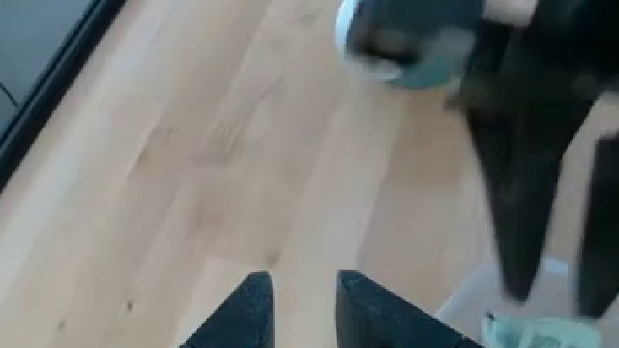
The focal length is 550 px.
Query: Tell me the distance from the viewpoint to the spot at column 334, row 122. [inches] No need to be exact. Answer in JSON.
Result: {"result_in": 15}
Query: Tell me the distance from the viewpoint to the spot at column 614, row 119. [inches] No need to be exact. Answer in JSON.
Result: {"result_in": 14}
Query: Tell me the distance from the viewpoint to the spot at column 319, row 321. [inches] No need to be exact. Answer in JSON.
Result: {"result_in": 12}
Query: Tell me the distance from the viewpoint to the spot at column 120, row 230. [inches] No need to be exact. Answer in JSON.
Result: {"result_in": 15}
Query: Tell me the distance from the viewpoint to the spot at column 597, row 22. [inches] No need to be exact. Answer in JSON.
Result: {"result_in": 7}
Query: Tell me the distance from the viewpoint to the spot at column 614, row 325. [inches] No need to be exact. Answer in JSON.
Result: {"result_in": 10}
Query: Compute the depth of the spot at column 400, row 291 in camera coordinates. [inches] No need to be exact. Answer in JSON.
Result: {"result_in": 12}
